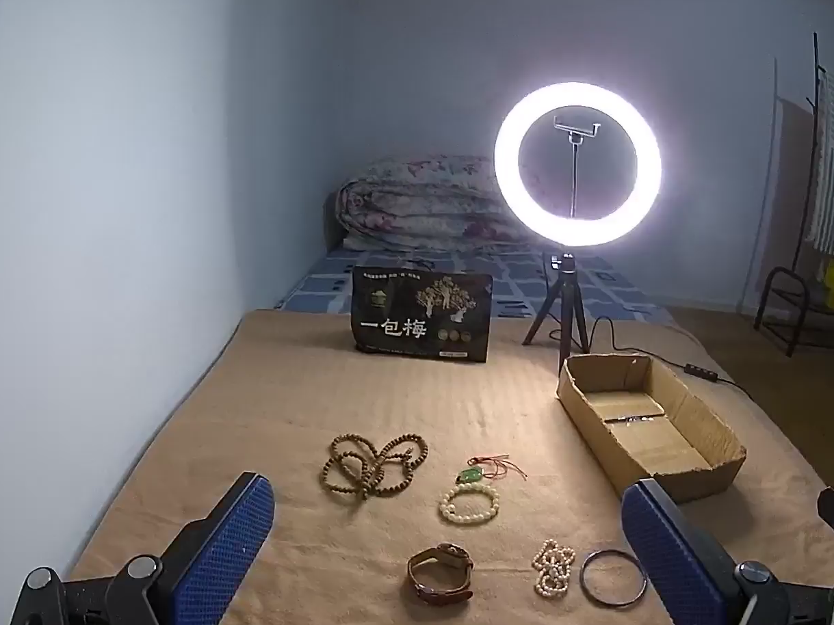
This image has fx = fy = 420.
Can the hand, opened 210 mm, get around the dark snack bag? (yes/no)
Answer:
yes
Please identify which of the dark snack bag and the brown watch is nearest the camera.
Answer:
the brown watch
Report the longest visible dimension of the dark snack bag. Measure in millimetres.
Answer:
232 mm
